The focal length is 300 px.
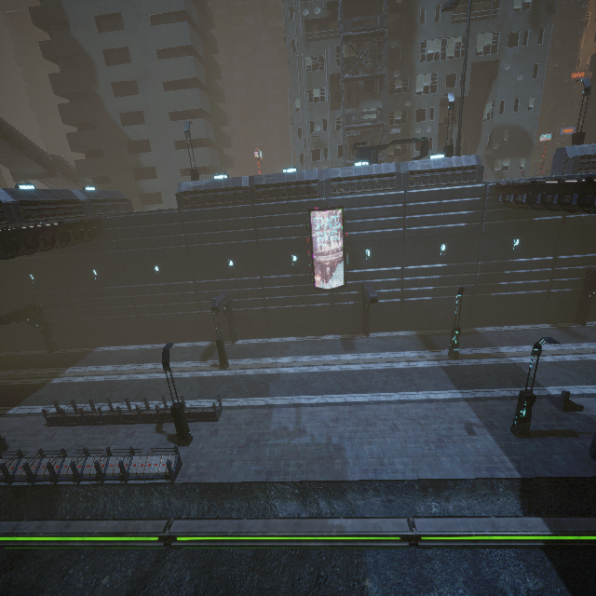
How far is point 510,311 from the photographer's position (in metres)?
25.8

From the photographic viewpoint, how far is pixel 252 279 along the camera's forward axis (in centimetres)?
2583

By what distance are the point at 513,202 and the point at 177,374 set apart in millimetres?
27508

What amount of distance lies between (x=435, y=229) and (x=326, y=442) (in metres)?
18.0

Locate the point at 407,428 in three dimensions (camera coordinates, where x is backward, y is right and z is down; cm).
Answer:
(-1602, 588, 703)

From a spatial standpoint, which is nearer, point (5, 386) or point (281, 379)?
point (281, 379)

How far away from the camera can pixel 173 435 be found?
16984 millimetres

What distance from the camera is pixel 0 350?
97.8 ft

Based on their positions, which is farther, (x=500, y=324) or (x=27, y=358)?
(x=27, y=358)

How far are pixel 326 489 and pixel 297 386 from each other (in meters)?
7.43

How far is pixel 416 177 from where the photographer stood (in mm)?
23062

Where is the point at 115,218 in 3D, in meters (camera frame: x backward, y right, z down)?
(-24.67, -15.07, -6.59)

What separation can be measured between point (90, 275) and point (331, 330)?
72.6ft

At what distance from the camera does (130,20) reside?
104ft

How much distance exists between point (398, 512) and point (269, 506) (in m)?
5.62

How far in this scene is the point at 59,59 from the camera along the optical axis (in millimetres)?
33750

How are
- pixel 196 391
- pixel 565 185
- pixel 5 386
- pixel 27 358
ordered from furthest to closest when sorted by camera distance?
pixel 27 358
pixel 5 386
pixel 196 391
pixel 565 185

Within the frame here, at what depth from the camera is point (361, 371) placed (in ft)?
70.4

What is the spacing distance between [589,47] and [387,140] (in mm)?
48273

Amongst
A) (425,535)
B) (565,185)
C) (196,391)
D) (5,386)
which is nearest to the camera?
(425,535)

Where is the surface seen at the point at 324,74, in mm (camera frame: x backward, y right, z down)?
(-32625, 2906, -24418)

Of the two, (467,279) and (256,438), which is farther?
(467,279)

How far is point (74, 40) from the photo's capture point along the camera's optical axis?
107ft
